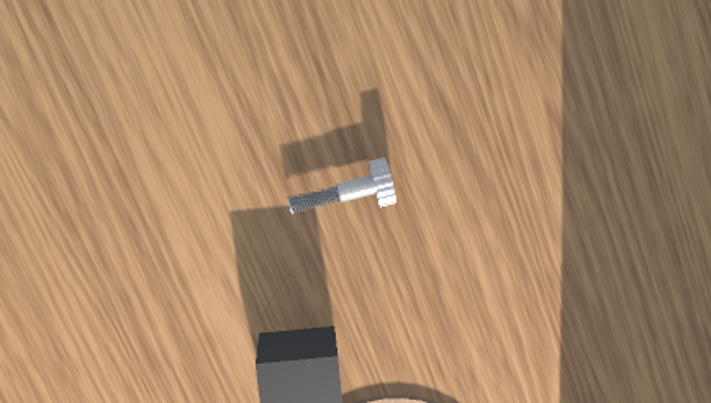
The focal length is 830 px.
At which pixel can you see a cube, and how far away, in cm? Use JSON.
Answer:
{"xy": [298, 382], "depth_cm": 32.8}

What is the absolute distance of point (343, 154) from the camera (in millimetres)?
343

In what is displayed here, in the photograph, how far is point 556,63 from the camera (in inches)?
13.41

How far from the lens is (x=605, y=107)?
0.35 metres

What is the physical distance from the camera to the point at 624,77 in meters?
0.34

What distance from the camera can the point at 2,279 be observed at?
0.34 metres

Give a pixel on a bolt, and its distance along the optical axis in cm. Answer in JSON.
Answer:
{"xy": [351, 189], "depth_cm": 33.3}

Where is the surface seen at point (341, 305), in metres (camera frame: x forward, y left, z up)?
(0.357, 0.006, -0.045)

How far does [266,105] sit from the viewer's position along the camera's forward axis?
33.6cm

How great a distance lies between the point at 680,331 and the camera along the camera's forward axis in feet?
1.21

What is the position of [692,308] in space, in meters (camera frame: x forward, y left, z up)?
(0.368, -0.145, -0.047)

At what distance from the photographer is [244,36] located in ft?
1.08
